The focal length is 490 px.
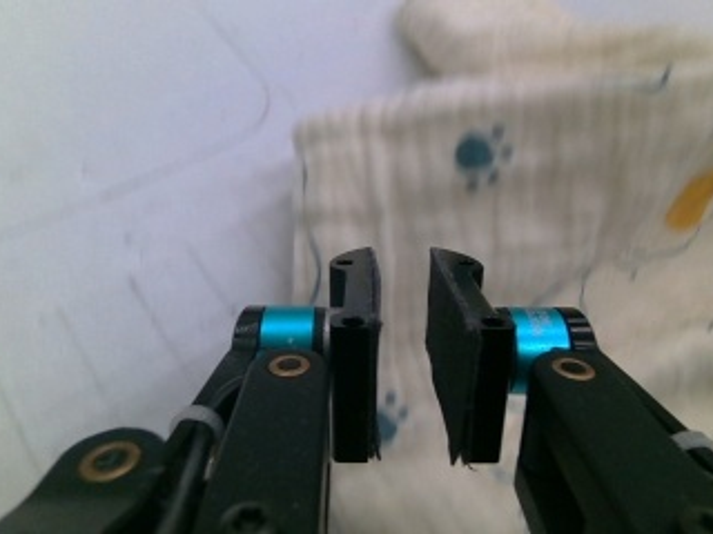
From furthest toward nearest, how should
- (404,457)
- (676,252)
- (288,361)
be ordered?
(676,252) > (404,457) > (288,361)

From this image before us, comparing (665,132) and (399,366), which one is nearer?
(399,366)

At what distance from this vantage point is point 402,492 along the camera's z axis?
127mm

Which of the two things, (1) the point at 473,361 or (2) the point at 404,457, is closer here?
(1) the point at 473,361

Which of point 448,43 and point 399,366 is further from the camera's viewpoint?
point 448,43

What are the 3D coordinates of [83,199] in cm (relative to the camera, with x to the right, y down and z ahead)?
(-8.6, -2.1, 15.1)

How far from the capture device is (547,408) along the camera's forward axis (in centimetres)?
6.6

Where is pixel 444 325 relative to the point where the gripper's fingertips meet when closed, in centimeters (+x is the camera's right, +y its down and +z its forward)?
(0.7, 0.4, -2.3)

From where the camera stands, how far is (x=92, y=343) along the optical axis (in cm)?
13.0

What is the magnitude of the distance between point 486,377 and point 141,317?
0.331 feet

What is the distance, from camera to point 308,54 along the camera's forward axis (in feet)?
0.683

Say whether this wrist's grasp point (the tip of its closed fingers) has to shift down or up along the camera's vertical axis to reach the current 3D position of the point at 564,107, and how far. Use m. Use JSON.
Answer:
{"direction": "up", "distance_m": 0.061}

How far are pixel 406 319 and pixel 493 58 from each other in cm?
12.2

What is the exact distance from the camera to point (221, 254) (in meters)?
0.151

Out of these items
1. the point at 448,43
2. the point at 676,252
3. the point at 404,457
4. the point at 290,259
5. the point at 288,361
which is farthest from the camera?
the point at 448,43

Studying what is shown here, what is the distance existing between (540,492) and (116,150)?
16.0 centimetres

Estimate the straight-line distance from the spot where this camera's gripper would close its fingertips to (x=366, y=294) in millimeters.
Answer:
31

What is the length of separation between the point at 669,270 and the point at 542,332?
126mm

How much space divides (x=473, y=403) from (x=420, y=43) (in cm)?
18.9

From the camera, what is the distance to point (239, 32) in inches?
8.11

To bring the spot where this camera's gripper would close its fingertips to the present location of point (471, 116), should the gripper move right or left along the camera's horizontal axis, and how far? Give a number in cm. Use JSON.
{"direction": "right", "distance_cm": 2.7}

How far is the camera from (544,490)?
6.9 centimetres

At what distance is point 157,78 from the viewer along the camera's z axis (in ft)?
0.600

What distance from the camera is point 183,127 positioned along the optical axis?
6.84 inches

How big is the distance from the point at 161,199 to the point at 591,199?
0.146 m

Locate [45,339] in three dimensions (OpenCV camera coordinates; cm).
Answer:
(-8.3, 1.9, 12.8)

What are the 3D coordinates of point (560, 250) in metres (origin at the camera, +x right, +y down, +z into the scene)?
(0.069, -0.006, 0.165)
